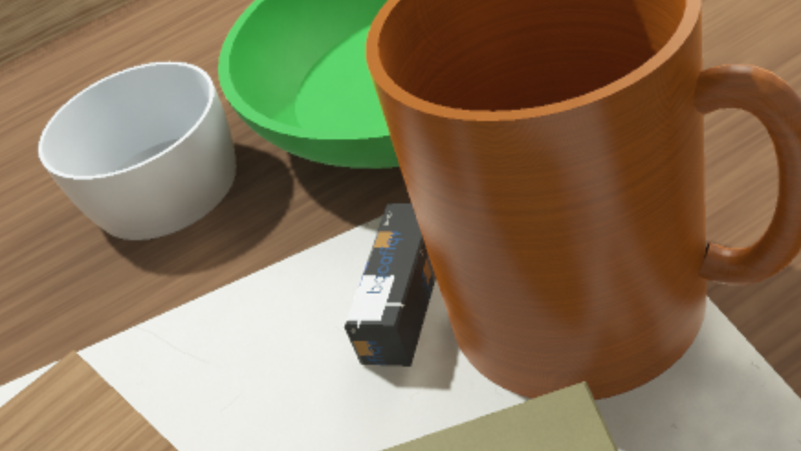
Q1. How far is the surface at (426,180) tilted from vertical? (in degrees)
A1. 0

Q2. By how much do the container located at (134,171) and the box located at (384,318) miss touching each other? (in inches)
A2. 3.2

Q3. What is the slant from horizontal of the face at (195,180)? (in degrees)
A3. 83

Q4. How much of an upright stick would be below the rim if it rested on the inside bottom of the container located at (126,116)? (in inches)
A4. 1.4

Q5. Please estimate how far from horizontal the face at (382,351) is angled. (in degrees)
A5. 90

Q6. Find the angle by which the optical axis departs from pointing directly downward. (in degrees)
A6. 49

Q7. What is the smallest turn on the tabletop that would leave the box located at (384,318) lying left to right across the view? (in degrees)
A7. 76

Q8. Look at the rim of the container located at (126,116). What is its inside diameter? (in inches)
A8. 2.6

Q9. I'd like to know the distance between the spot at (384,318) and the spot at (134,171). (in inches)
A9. 4.6

